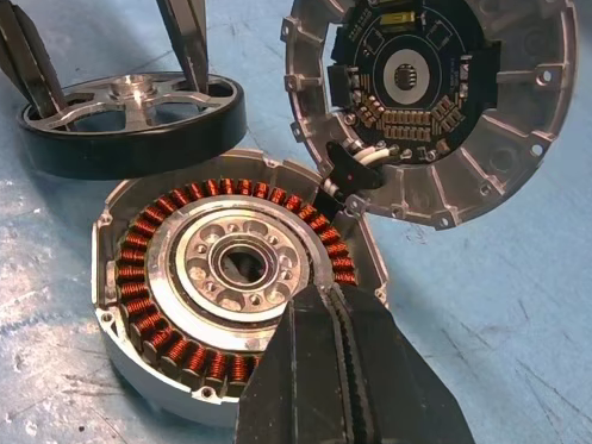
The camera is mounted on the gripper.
[request] How do the lid at x=438, y=80 and the surface at x=583, y=183 compare, which is closer to the camera?
A: the lid at x=438, y=80
B: the surface at x=583, y=183
[reply] A: the lid at x=438, y=80
[request] whether the surface at x=201, y=55 is farther from the viewer than the surface at x=205, y=371
A: No
B: Yes
[reply] B: Yes
[request] Measure how far the surface at x=201, y=55 and the lid at x=438, y=80 are from each other.
A: 8.9 centimeters
B: 5.2 centimeters
[reply] A: 8.9 centimeters
[request] The surface at x=591, y=180 and the surface at x=122, y=135: which one is nearer to the camera?
A: the surface at x=122, y=135
B: the surface at x=591, y=180
[reply] A: the surface at x=122, y=135
[request] Can you tell if the surface at x=273, y=351 is more than 13 centimeters away from the camera?
A: No
B: Yes
[reply] A: No
[request] I want to know how far the surface at x=503, y=94 is from the camera.
A: 12.3 centimeters
B: 6.7 centimeters
[reply] A: 12.3 centimeters
[request] Please estimate how far the surface at x=273, y=351 lies from the surface at x=122, y=135.
A: 6.1 centimeters
B: 9.6 centimeters
[reply] B: 9.6 centimeters
